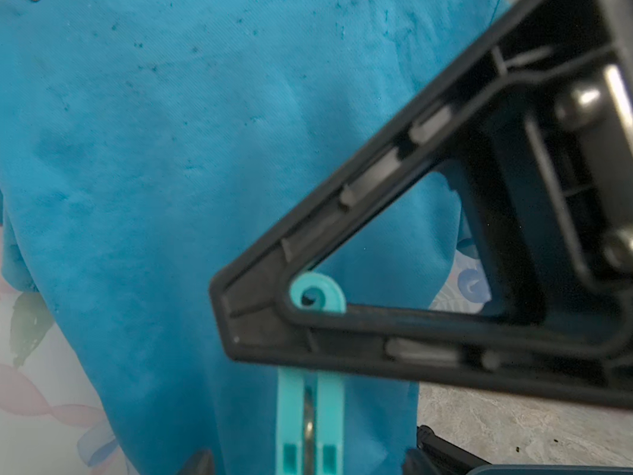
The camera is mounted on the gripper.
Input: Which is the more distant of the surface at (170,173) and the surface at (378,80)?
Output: surface at (170,173)
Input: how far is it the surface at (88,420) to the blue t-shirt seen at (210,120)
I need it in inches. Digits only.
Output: 16.6
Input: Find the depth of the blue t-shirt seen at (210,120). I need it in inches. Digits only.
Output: 11.4
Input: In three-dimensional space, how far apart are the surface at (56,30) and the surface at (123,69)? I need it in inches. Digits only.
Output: 2.3
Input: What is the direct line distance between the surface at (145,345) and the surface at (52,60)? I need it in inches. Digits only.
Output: 9.3
